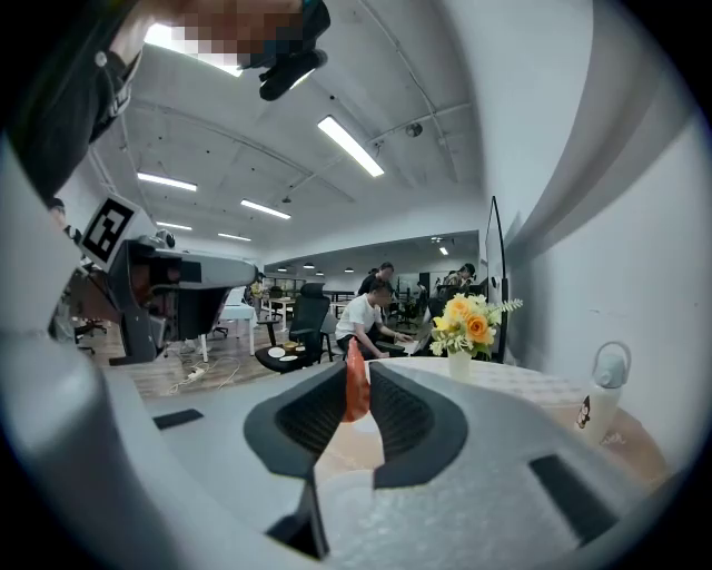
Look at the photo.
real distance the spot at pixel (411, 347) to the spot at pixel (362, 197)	371 centimetres.
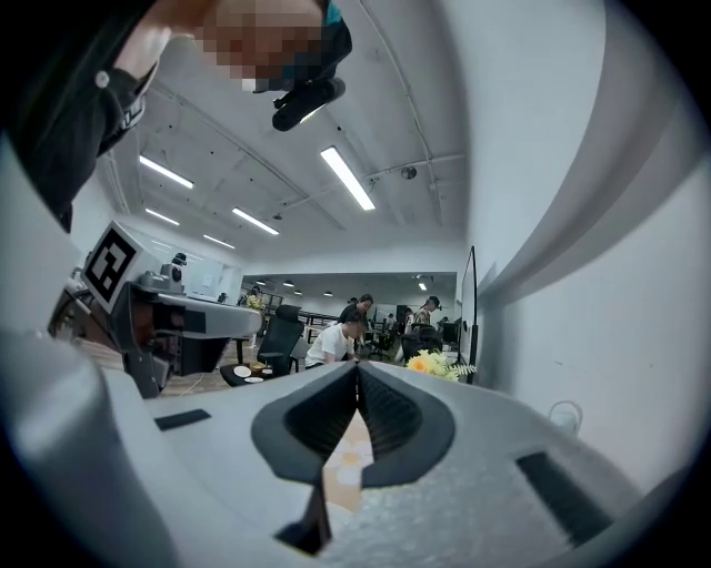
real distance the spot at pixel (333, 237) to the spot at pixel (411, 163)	302 centimetres.
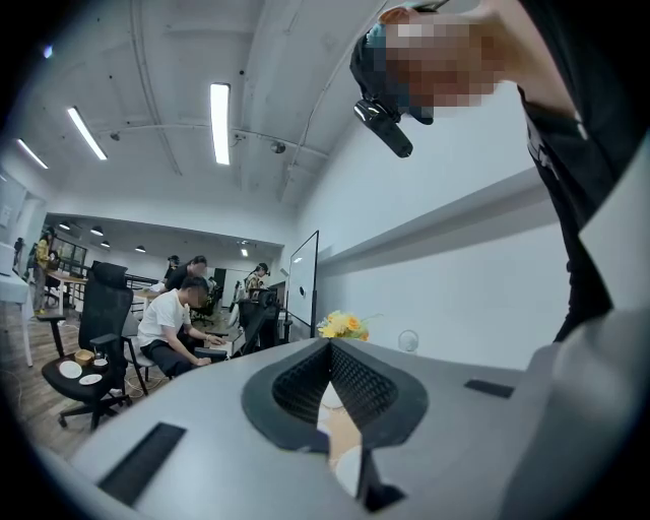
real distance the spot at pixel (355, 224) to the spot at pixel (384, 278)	46 centimetres.
